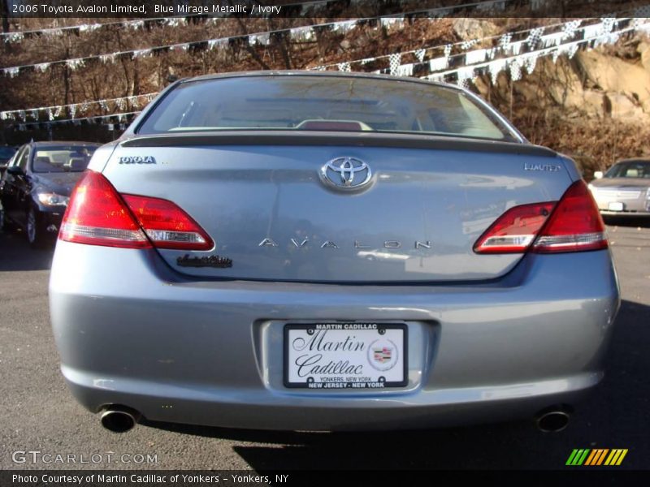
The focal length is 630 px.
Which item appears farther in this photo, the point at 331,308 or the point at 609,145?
the point at 609,145

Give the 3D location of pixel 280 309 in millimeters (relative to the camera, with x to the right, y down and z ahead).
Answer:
(-128, 191, 1823)

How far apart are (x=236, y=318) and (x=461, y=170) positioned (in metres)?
0.83

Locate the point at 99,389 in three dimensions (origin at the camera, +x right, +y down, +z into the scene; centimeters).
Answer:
(-68, 44, 191)

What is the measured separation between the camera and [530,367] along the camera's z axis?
6.26 ft

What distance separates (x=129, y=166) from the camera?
6.48 feet

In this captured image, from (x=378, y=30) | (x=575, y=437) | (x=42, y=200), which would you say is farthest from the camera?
(x=378, y=30)

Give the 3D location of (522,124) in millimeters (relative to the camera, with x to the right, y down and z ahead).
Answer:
(8345, -5041, 26797)

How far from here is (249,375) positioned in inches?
72.7

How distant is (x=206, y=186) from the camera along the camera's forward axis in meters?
1.92

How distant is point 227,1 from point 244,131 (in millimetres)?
20757

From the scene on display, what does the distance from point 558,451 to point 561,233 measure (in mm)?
1040

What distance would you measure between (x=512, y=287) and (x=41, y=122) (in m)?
27.7

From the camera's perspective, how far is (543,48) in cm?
1722

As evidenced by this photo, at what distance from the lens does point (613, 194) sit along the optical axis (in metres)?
11.5

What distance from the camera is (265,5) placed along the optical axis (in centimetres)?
2098

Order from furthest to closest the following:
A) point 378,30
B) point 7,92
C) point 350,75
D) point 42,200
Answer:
1. point 7,92
2. point 378,30
3. point 42,200
4. point 350,75

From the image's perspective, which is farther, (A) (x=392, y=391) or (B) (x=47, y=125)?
(B) (x=47, y=125)

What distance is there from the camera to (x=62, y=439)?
8.48 feet

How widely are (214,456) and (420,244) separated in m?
1.22

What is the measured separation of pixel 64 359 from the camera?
78.2 inches

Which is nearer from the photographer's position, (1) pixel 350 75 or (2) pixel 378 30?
(1) pixel 350 75

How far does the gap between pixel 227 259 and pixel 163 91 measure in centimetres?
133
